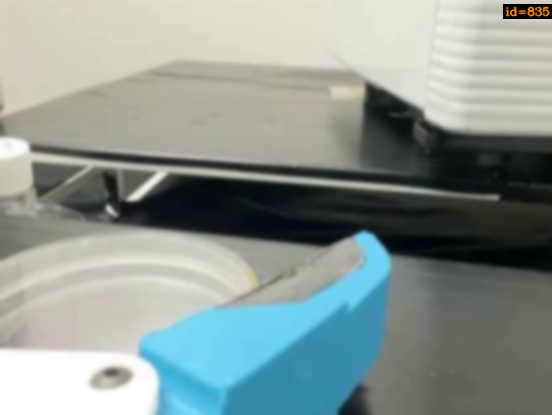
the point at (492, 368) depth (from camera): 7.2 in.
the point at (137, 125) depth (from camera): 18.9 in.
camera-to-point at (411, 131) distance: 19.6 in.
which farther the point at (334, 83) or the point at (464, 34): The point at (334, 83).
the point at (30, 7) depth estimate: 39.7 in.
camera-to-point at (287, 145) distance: 17.0 in.
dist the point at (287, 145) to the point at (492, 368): 10.8 in.
